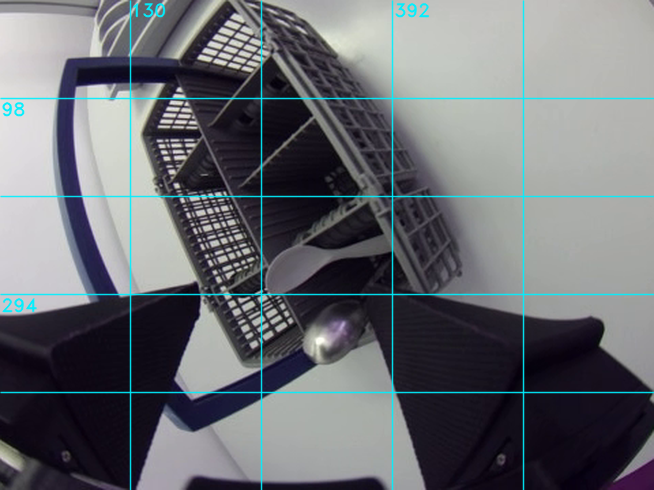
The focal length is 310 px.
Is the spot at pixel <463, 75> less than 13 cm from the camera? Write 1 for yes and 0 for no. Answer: 0
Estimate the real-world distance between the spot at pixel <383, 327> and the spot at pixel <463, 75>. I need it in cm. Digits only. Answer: 19.6
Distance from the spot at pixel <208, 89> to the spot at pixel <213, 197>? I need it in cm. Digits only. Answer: 9.8
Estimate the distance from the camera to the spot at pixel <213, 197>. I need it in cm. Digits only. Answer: 26.0
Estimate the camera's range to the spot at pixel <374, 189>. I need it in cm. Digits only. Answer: 13.5
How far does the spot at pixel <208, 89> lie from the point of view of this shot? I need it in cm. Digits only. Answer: 20.1
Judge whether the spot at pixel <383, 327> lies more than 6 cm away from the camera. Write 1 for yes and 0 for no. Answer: 1
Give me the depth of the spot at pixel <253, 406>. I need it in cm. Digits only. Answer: 42.9
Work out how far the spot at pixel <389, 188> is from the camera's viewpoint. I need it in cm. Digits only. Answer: 16.0
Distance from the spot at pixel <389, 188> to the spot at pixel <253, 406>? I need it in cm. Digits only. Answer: 41.7
